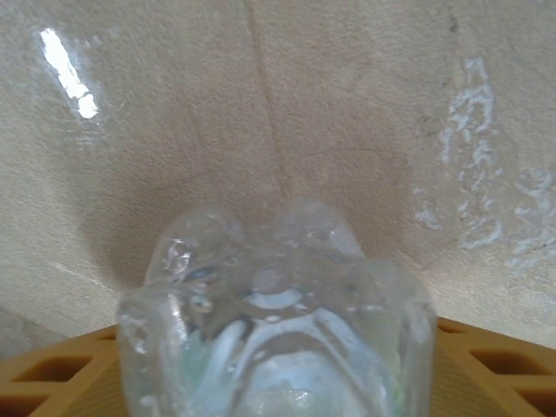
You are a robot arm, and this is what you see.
Prompt: Between the surface at (x=265, y=216) and the surface at (x=354, y=38), how far is it? Use a full sentence.
Response: The straight-line distance between the surface at (x=354, y=38) and the surface at (x=265, y=216) is 46 mm.

Prompt: Find the distance between the surface at (x=354, y=38) and the camera. Use a full sentence.
Response: Looking through the camera, the surface at (x=354, y=38) is about 68 mm away.

Prompt: Identify whichever of the surface at (x=350, y=124) and the surface at (x=393, y=274) lies farther from the camera. Use a full sentence.
Response: Depth comparison of the surface at (x=350, y=124) and the surface at (x=393, y=274): the farther is the surface at (x=393, y=274).

Prompt: Guess how far the surface at (x=276, y=255) is from the lens. Use a full sentence.
Response: The depth of the surface at (x=276, y=255) is 83 mm.

Prompt: Is the surface at (x=265, y=216) more in the foreground than the surface at (x=287, y=17)? Answer yes or no.
Response: No

Prompt: what's the real distance the surface at (x=287, y=17) to the surface at (x=471, y=88)
Use a full sentence.
Response: Going straight from the surface at (x=287, y=17) to the surface at (x=471, y=88) covers 44 mm.

Prompt: For this image, determine the depth of the surface at (x=471, y=88). Use a full sentence.
Response: The scene depth at the surface at (x=471, y=88) is 75 mm.

